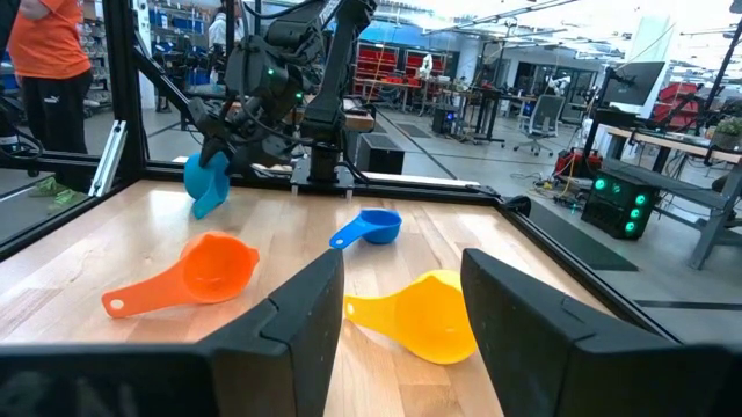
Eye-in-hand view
A box must be placed so both the yellow cup at x=419, y=316 and the orange measuring cup at x=210, y=273 are to its right in the image. Which one should it sit just beside, the orange measuring cup at x=210, y=273 or the yellow cup at x=419, y=316?
1. the orange measuring cup 2. the yellow cup
1
After mirroring the image left-to-right, is the orange measuring cup at x=210, y=273 on the right or left side?
1. left 2. right
2
